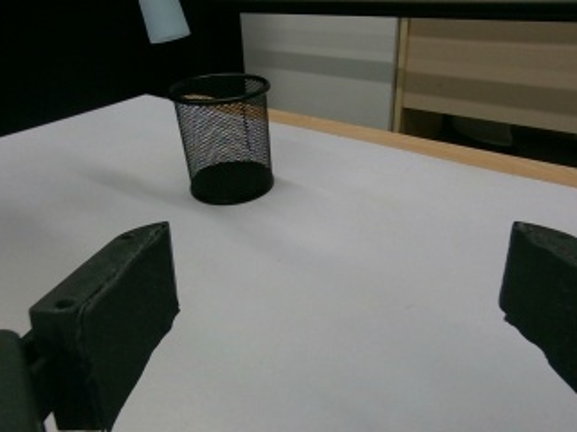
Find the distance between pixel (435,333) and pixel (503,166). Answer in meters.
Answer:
Roughly 0.288 meters.
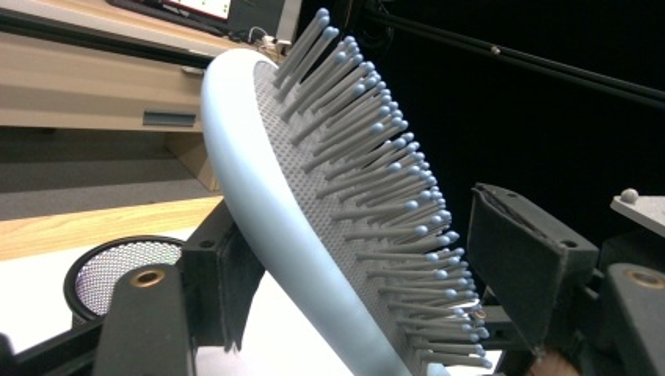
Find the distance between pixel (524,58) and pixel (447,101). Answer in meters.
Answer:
Roughly 0.281 meters.
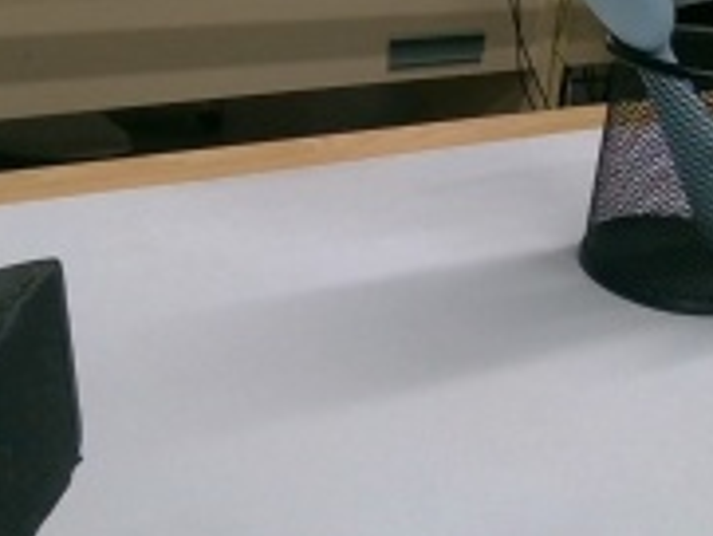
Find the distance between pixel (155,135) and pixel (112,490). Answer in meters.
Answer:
Roughly 1.883 meters.
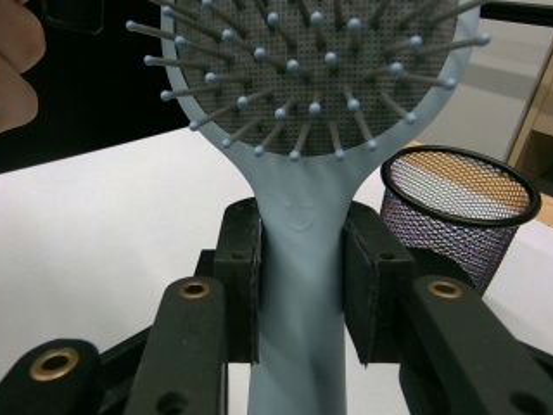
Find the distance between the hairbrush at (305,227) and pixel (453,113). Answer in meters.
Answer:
Roughly 1.537 meters.
